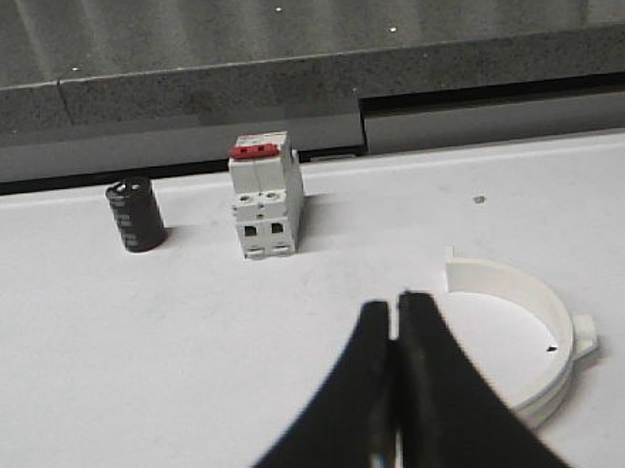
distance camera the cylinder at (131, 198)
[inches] about 19.1 in
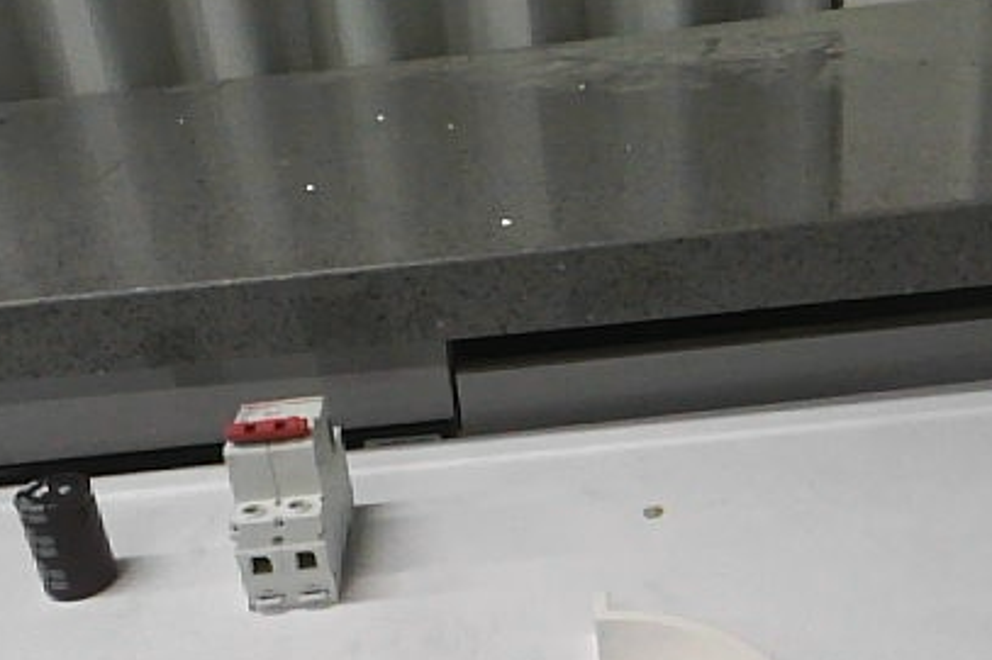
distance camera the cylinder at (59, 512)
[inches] about 19.1 in
